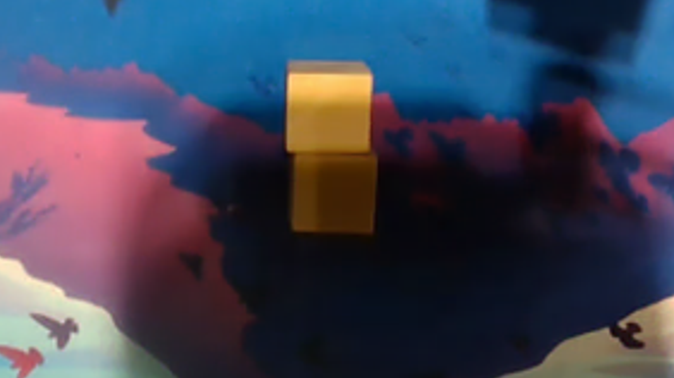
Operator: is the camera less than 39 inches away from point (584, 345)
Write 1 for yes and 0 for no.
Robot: 1
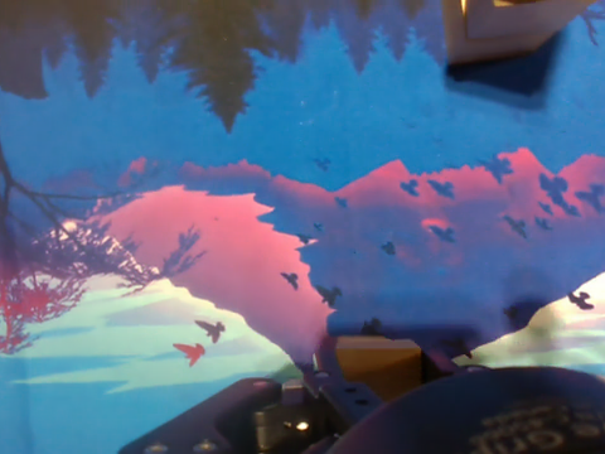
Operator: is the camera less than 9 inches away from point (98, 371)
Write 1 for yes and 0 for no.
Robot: 0
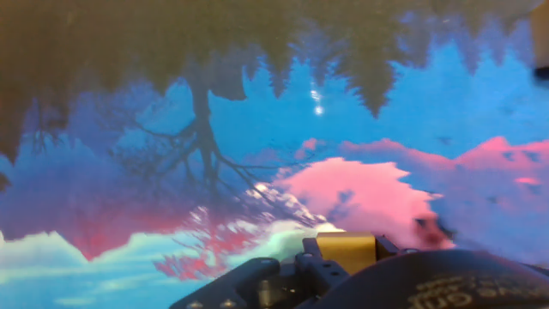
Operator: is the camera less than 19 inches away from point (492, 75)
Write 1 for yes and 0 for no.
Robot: 1
